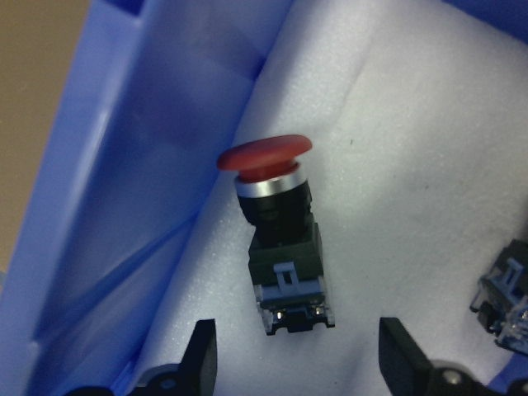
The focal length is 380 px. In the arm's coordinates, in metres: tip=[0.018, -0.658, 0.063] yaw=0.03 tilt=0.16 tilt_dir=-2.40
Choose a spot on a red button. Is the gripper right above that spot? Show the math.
Red button: pixel (261, 160)
Going straight down, the gripper lands at: (295, 336)
Gap right in the picture: about -0.013 m
Gap up in the picture: about 0.074 m
Picture right, in the arm's axes = (cos(yaw), sin(yaw)) = (cos(0.03), sin(0.03)) = (1.000, 0.030)
Picture up, in the arm's axes = (-sin(yaw), cos(yaw)) = (-0.030, 1.000)
Move = gap right * picture right + gap up * picture up = -0.013 * (1.000, 0.030) + 0.074 * (-0.030, 1.000) = (-0.015, 0.074) m
Target = tip + move = (0.018, -0.658) + (-0.015, 0.074) = (0.003, -0.584) m
Distance to move = sqrt((-0.015)^2 + 0.074^2) = 0.076 m
Lined up (within 0.02 m)? 0.076 >= 0.02, so no
